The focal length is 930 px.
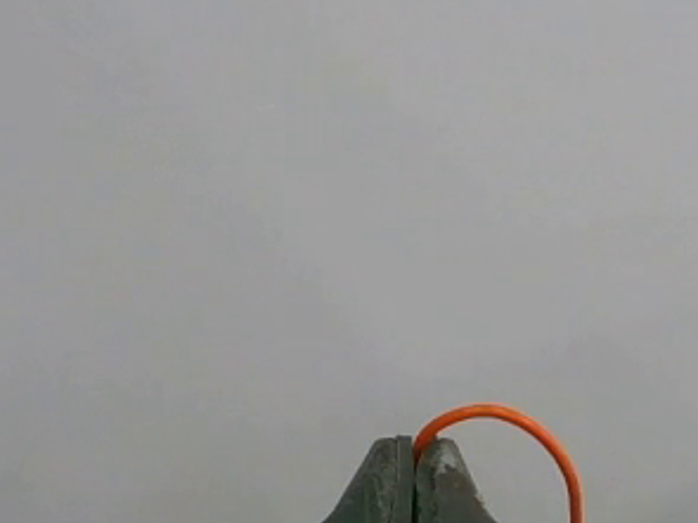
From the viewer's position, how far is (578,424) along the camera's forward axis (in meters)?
0.664

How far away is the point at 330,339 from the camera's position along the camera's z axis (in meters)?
0.581

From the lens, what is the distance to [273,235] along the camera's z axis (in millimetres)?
547

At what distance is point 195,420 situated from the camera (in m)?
0.571

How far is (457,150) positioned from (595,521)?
0.330 metres

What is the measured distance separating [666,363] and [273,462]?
0.298 metres

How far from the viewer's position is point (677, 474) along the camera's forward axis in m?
0.711

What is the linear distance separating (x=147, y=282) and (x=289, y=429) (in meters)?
0.136

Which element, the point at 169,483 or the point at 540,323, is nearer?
the point at 169,483

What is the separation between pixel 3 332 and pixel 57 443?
7.7 cm

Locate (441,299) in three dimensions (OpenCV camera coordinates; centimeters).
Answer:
(6.0, 2.5, 59.5)

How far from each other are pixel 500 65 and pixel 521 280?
14.2cm

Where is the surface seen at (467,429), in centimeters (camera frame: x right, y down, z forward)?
(8.2, 11.7, 63.3)

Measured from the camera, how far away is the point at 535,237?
0.600 meters

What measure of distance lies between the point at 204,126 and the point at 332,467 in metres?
0.241

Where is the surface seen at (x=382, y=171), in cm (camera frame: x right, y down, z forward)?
(2.0, -5.2, 55.3)

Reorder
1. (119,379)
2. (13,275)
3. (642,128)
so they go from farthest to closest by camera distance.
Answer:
(642,128) → (119,379) → (13,275)

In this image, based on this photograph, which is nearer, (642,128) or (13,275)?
(13,275)

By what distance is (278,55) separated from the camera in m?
0.512

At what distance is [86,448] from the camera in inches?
21.92

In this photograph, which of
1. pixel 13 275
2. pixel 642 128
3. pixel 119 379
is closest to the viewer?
pixel 13 275

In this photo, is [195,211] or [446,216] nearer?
[195,211]

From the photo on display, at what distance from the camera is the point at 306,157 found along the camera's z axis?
1.761ft
